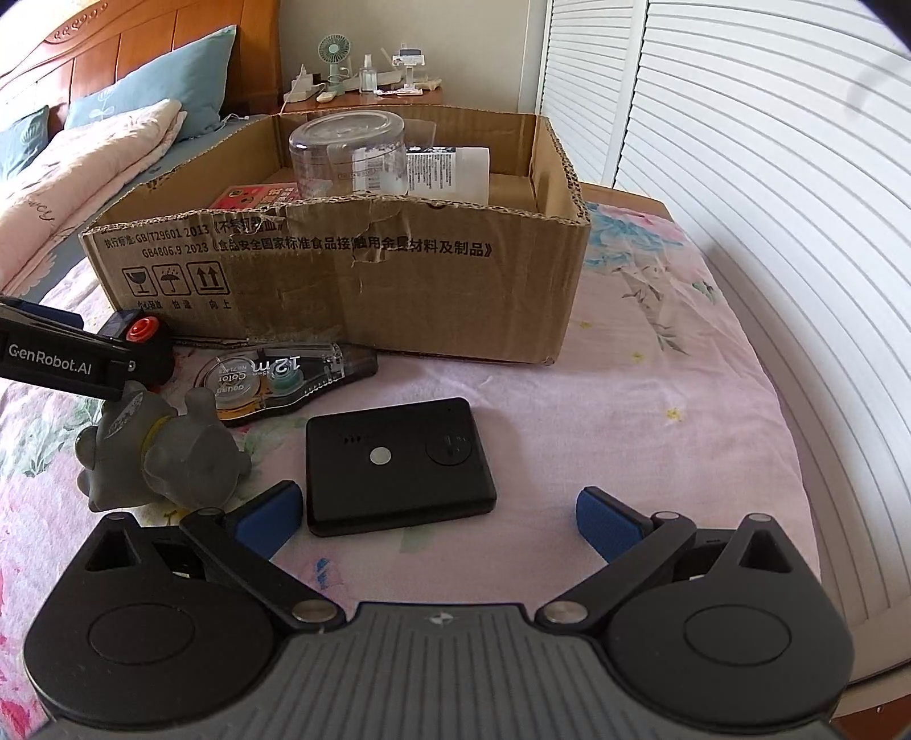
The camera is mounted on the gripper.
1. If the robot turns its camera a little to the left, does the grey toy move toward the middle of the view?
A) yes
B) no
A
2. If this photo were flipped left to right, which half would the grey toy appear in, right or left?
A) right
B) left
A
